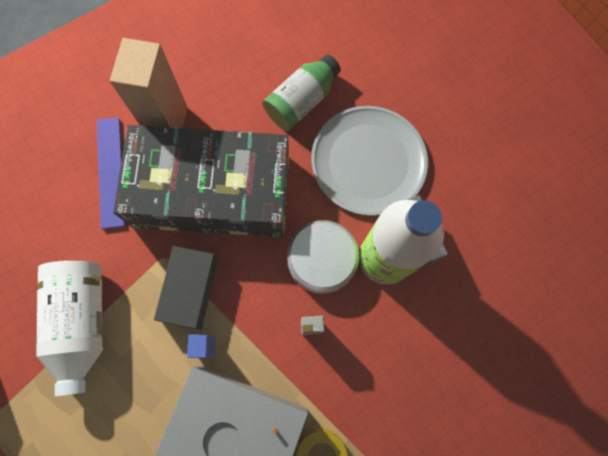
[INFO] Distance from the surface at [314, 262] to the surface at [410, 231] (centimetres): 16.6 cm
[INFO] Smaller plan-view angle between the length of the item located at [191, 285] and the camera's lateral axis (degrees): 79 deg
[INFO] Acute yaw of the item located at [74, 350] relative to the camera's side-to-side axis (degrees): 84 deg
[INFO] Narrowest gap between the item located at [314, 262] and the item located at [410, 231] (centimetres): 0.4 cm
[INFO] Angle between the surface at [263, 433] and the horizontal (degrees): 0 deg
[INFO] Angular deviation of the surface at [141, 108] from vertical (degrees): 0 deg
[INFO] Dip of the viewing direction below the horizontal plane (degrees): 76 deg
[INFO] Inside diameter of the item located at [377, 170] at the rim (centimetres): 14.3 cm
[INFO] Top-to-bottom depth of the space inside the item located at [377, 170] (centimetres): 0.8 cm
